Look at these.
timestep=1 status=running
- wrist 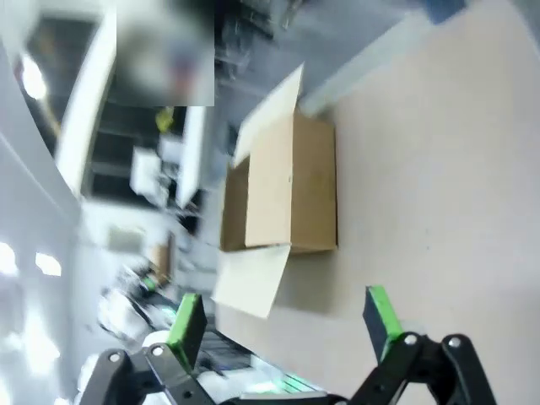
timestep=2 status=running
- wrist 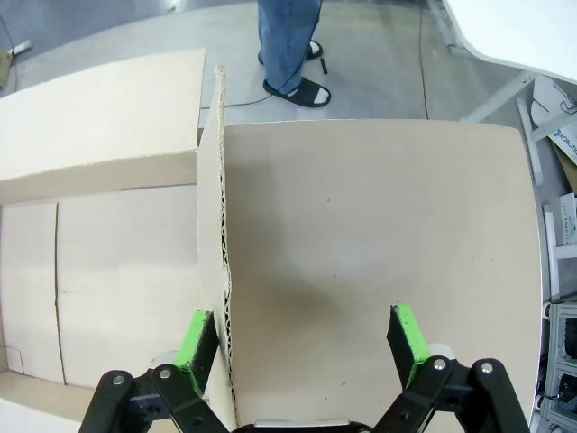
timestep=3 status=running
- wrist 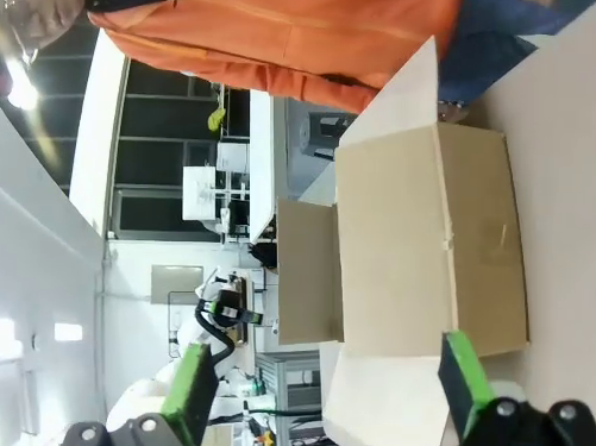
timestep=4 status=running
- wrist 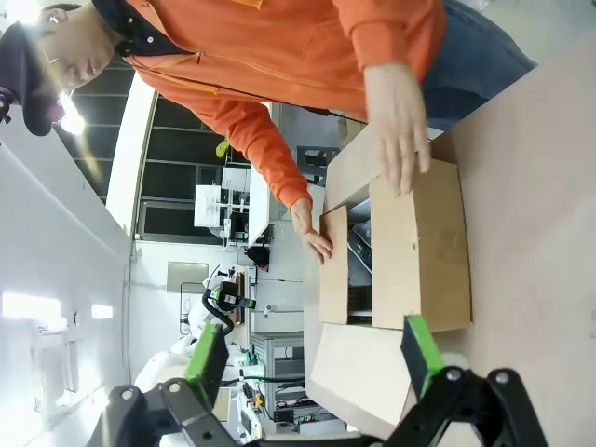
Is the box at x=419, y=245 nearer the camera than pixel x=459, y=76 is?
yes
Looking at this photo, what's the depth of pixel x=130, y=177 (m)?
From where the picture was taken, pixel x=130, y=177 is about 4.694 m away.
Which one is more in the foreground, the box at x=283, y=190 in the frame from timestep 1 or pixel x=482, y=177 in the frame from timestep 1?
Between pixel x=482, y=177 in the frame from timestep 1 and the box at x=283, y=190 in the frame from timestep 1, the nearer to the camera turns out to be pixel x=482, y=177 in the frame from timestep 1.
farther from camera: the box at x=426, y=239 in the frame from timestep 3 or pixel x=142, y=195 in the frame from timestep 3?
Of the box at x=426, y=239 in the frame from timestep 3 and pixel x=142, y=195 in the frame from timestep 3, the one with the larger depth is pixel x=142, y=195 in the frame from timestep 3.
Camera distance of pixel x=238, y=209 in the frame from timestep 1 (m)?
The distance between the lens and pixel x=238, y=209 in the frame from timestep 1 is 0.838 m.
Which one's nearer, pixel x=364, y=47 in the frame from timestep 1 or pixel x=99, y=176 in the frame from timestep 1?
Between pixel x=364, y=47 in the frame from timestep 1 and pixel x=99, y=176 in the frame from timestep 1, the lens is nearest to pixel x=364, y=47 in the frame from timestep 1.
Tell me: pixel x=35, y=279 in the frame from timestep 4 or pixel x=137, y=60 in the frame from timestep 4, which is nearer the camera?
Of pixel x=35, y=279 in the frame from timestep 4 and pixel x=137, y=60 in the frame from timestep 4, the camera is closer to pixel x=137, y=60 in the frame from timestep 4.
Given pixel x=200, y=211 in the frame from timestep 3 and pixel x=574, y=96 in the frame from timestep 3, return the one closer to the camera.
Measured from the camera, the closer of pixel x=200, y=211 in the frame from timestep 3 and pixel x=574, y=96 in the frame from timestep 3 is pixel x=574, y=96 in the frame from timestep 3.
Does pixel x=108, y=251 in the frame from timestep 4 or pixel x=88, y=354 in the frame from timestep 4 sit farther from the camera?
Comparing pixel x=108, y=251 in the frame from timestep 4 with pixel x=88, y=354 in the frame from timestep 4, the object at greater depth is pixel x=108, y=251 in the frame from timestep 4.
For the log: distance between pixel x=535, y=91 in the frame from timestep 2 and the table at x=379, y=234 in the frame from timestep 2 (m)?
The vector from pixel x=535, y=91 in the frame from timestep 2 to the table at x=379, y=234 in the frame from timestep 2 has a length of 1.490 m.
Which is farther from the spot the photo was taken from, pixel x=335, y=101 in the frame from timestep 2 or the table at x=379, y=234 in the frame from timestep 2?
Between pixel x=335, y=101 in the frame from timestep 2 and the table at x=379, y=234 in the frame from timestep 2, the object deeper in the scene is pixel x=335, y=101 in the frame from timestep 2.
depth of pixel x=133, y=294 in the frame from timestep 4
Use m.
Pixel x=133, y=294 in the frame from timestep 4 sits 4.703 m from the camera.
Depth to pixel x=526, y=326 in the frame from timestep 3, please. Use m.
Seen from the camera, pixel x=526, y=326 in the frame from timestep 3 lies at a depth of 0.423 m.
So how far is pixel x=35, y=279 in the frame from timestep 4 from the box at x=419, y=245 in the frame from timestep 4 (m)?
Between pixel x=35, y=279 in the frame from timestep 4 and the box at x=419, y=245 in the frame from timestep 4, the distance is 2.805 m.
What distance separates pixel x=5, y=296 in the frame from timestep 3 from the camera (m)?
The estimated depth of pixel x=5, y=296 in the frame from timestep 3 from the camera is 2.476 m.
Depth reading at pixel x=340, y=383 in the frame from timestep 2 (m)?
The picture puts pixel x=340, y=383 in the frame from timestep 2 at a depth of 0.329 m.
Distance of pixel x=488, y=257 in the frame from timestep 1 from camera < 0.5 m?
yes
